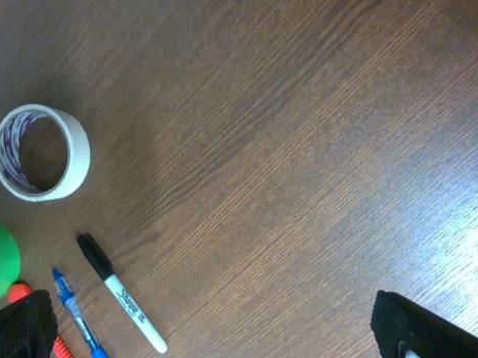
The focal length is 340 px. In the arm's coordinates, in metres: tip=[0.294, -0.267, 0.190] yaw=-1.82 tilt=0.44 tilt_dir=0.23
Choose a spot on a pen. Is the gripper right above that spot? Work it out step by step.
Pen: pixel (99, 261)
Spot straight below the gripper: (267, 216)
Gap right in the image ~ -0.158 m
Gap up in the image ~ -0.049 m
Image right, in the arm's axes = (cos(yaw), sin(yaw)) = (cos(-1.82), sin(-1.82)) = (-0.247, -0.969)
Image up, in the arm's axes = (-sin(yaw), cos(yaw)) = (0.969, -0.247)
Move = gap right * image right + gap up * image up = -0.158 * (-0.247, -0.969) + (-0.049) * (0.969, -0.247) = (-0.008, 0.165) m
New position = tip + move = (0.294, -0.267) + (-0.008, 0.165) = (0.286, -0.102) m
Length of the move = sqrt((-0.008)**2 + 0.165**2) = 0.165 m
Lined up (within 0.02 m)? 0.165 >= 0.02, so no
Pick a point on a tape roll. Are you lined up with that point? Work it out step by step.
Tape roll: pixel (14, 125)
Spot straight below the gripper: (267, 216)
Gap right in the image ~ -0.244 m
Gap up in the image ~ 0.081 m
Image right, in the arm's axes = (cos(yaw), sin(yaw)) = (cos(-1.82), sin(-1.82)) = (-0.247, -0.969)
Image up, in the arm's axes = (-sin(yaw), cos(yaw)) = (0.969, -0.247)
Move = gap right * image right + gap up * image up = -0.244 * (-0.247, -0.969) + 0.081 * (0.969, -0.247) = (0.139, 0.216) m
New position = tip + move = (0.294, -0.267) + (0.139, 0.216) = (0.433, -0.051) m
Length of the move = sqrt(0.139**2 + 0.216**2) = 0.257 m
Lined up (within 0.02 m)? 0.257 >= 0.02, so no
